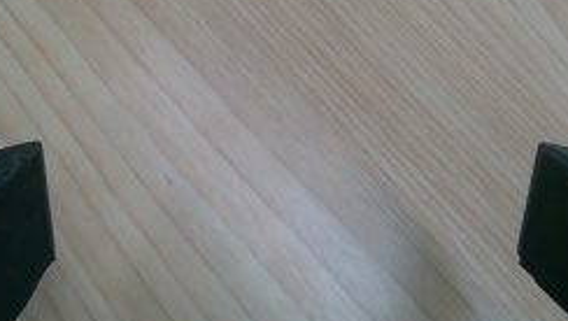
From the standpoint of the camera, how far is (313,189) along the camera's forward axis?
0.415 ft

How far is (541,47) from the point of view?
152mm

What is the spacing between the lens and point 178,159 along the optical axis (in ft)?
0.41

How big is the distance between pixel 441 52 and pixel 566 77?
3.5 cm

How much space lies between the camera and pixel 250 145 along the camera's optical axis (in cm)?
13.0

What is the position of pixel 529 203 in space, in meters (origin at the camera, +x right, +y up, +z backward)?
(0.042, -0.007, -0.092)

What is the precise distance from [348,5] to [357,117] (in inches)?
1.50

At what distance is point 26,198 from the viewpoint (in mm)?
74

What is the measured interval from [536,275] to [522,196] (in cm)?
4.4

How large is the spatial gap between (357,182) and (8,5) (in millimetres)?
112

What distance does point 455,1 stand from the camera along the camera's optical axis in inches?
6.15

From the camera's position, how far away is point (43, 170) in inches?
3.13

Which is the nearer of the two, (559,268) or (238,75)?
(559,268)

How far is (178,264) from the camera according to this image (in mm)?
116

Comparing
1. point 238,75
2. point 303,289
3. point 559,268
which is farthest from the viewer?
point 238,75

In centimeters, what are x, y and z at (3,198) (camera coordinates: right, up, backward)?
(-3.9, -0.5, -6.8)

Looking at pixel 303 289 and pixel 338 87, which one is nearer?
pixel 303 289

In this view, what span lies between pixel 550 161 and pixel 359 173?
0.05 meters

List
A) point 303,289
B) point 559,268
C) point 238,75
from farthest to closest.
point 238,75, point 303,289, point 559,268

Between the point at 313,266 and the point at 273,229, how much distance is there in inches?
0.49

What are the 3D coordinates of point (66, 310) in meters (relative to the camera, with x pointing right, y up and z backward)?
(-0.048, -0.033, -0.109)

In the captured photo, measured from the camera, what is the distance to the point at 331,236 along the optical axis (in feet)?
0.40

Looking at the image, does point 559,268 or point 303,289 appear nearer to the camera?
point 559,268
